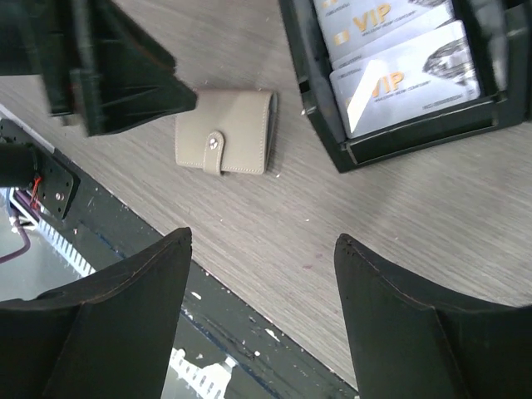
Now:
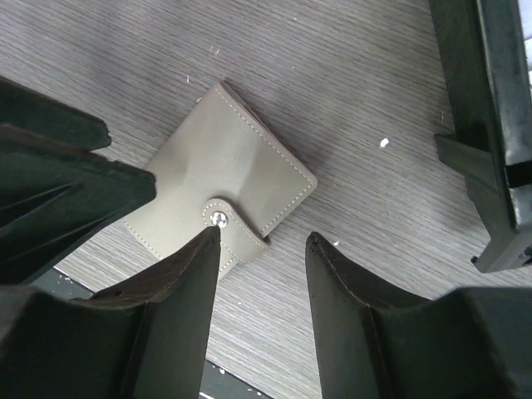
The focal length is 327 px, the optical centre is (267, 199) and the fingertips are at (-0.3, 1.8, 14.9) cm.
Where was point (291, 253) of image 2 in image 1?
[252, 183]
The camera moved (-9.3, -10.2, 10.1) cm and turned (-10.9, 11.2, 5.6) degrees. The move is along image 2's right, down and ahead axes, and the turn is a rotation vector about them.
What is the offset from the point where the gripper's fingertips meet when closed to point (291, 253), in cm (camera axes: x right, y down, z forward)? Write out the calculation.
Same point in image 1: (252, 183)
Lens distortion: small
Corrected for the turn = (252, 183) rotated by (10.9, -11.2, -5.6) degrees = (180, 123)
Parallax in y = 123 - 253 = -130 px
Pixels from centre = 123 - 199 = -76 px
Depth = (focal length * move down - pixels from centre * move ahead) / parallax = (327 * (-10.2) - (-76) * 10.1) / (-130) = (-3335.4 - (-767.6)) / (-130) = -2567.8 / (-130) = 19.8 cm
Right of the camera = (x - centre x) * depth / focal length = (291 - 267) * 19.8 / 327 = 1.5 cm
Down from the camera = (y - centre y) * depth / focal length = (253 - 199) * 19.8 / 327 = 3.3 cm
From the fingertips = (right, down, depth) - fingertips = (1.5, 3.3, 19.8) - (-0.3, 1.8, 14.9) = (1.8, 1.5, 4.9) cm
Would the fingertips close on that exact spot? no
